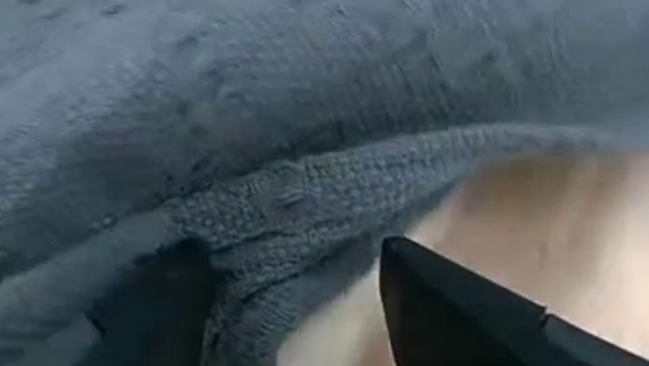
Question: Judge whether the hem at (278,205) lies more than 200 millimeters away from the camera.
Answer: No

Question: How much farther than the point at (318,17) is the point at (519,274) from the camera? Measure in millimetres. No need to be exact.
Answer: About 21 millimeters

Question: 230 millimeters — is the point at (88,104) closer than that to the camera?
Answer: Yes

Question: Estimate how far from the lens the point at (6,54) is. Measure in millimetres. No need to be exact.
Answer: About 111 millimeters

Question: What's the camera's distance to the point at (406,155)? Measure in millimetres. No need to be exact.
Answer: About 116 millimeters

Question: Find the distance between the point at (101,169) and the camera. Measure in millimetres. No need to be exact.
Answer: About 104 millimeters

